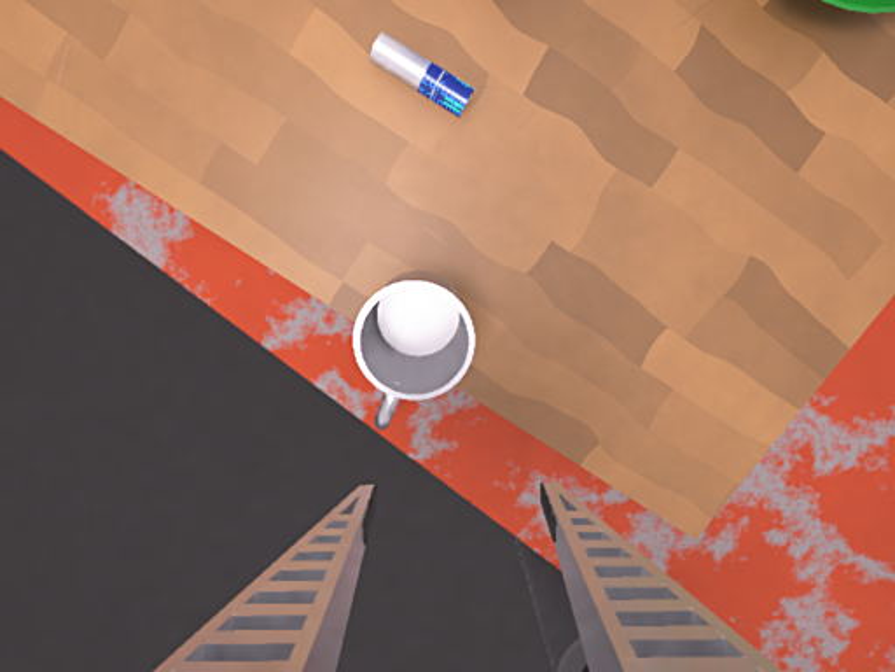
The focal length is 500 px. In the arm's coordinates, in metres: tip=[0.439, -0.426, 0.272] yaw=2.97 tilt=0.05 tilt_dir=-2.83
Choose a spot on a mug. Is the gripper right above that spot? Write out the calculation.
Mug: at (413, 340)
Spot straight below the gripper: (442, 355)
Error right in the picture: about -0.022 m
Error up in the picture: about 0.014 m
Picture right, in the arm's axes = (cos(yaw), sin(yaw)) = (cos(2.97), sin(2.97)) = (-0.985, 0.171)
Picture up, in the arm's axes = (-sin(yaw), cos(yaw)) = (-0.171, -0.985)
Move = error right * picture right + error up * picture up = -0.022 * (-0.985, 0.171) + 0.014 * (-0.171, -0.985) = (0.019, -0.018) m
Goal = tip + move = (0.439, -0.426) + (0.019, -0.018) = (0.458, -0.444) m
Length of the move = sqrt(0.019^2 + (-0.018)^2) = 0.026 m
Lined up (within 0.02 m)? 0.026 >= 0.02, so no
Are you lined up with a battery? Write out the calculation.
Battery: at (420, 74)
Spot straight below the gripper: (442, 355)
Error right in the picture: about -0.009 m
Error up in the picture: about 0.194 m
Picture right, in the arm's axes = (cos(yaw), sin(yaw)) = (cos(2.97), sin(2.97)) = (-0.985, 0.171)
Picture up, in the arm's axes = (-sin(yaw), cos(yaw)) = (-0.171, -0.985)
Move = error right * picture right + error up * picture up = -0.009 * (-0.985, 0.171) + 0.194 * (-0.171, -0.985) = (-0.024, -0.193) m
Goal = tip + move = (0.439, -0.426) + (-0.024, -0.193) = (0.415, -0.619) m
Length of the move = sqrt((-0.024)^2 + (-0.193)^2) = 0.194 m
Lined up (within 0.02 m)? 0.194 >= 0.02, so no
